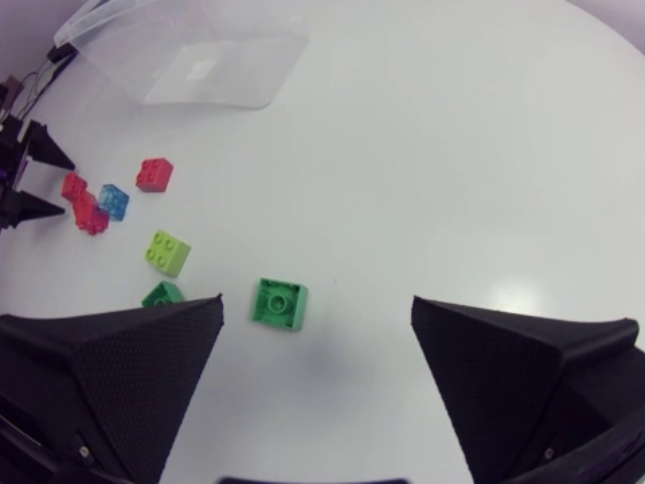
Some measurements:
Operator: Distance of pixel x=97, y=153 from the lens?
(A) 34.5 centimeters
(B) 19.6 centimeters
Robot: (A) 34.5 centimeters
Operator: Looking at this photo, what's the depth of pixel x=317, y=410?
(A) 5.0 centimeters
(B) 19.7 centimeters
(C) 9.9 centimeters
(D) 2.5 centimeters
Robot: (B) 19.7 centimeters
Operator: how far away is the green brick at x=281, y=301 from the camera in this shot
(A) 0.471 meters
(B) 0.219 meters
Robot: (B) 0.219 meters
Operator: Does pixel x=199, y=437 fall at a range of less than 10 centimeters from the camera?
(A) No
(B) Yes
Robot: (A) No
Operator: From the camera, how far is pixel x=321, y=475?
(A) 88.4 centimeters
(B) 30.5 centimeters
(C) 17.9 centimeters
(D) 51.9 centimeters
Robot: (C) 17.9 centimeters
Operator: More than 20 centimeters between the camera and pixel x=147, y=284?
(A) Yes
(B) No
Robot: (A) Yes
